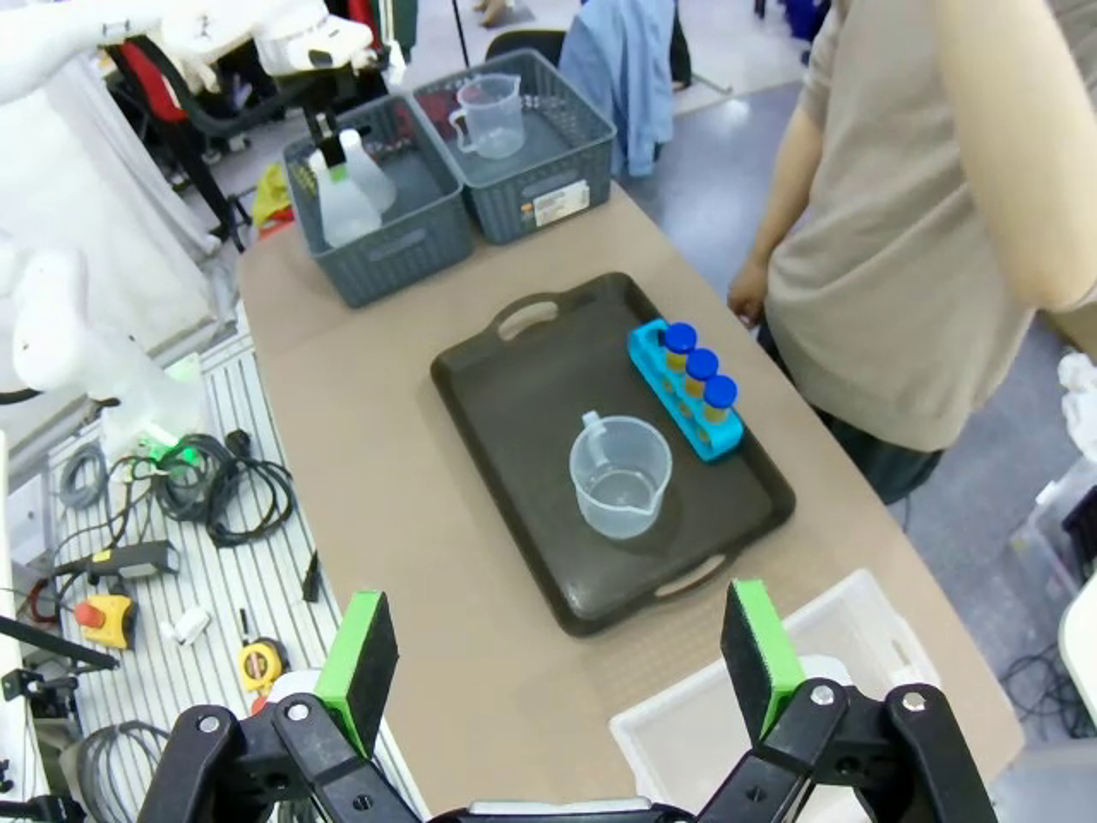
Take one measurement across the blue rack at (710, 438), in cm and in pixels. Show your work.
Real span ~ 17.6 cm
Edge pixels: (641, 327), (729, 452)
Apparent span = sqrt((729 - 641)**2 + (452 - 327)**2) = 153 px
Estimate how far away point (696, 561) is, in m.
0.636
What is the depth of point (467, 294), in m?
0.845
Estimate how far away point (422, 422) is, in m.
0.759
